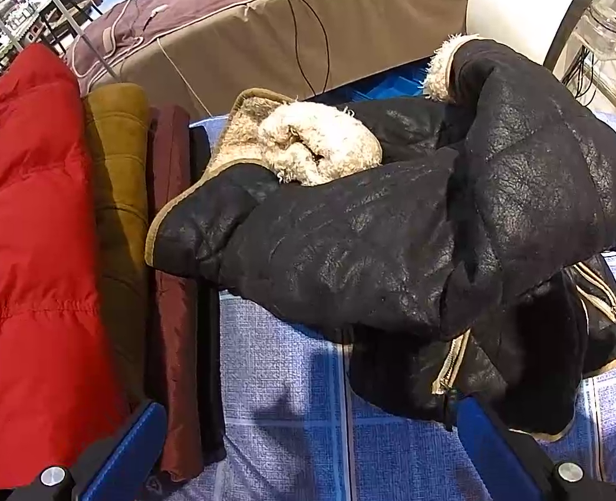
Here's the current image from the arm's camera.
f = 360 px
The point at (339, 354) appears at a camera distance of 0.377 metres.
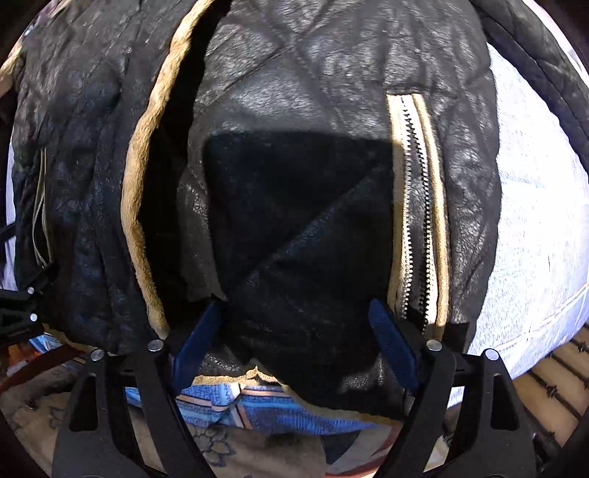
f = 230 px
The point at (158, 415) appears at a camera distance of 0.034 metres.
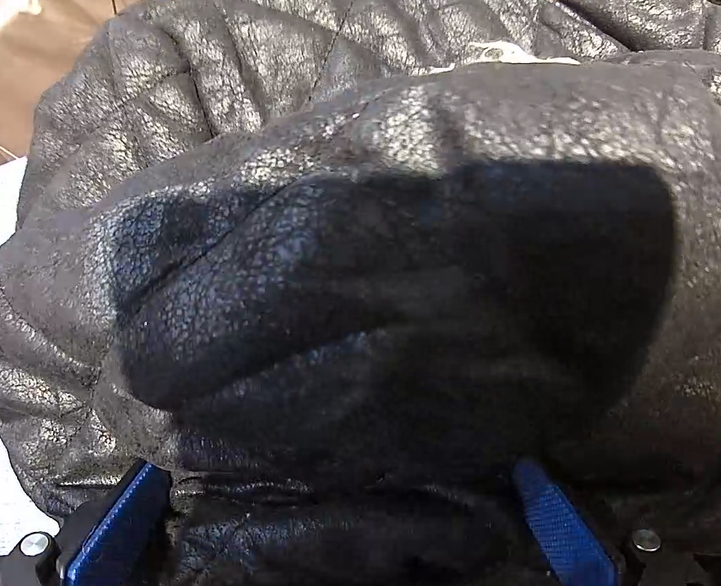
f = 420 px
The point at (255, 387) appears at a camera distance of 0.072 metres.
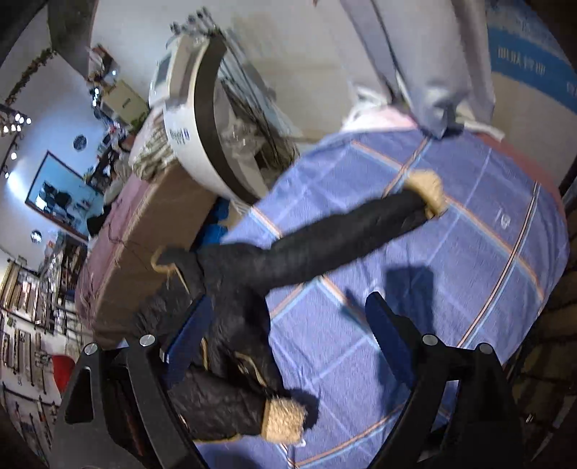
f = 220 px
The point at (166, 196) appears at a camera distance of 1.196 metres.
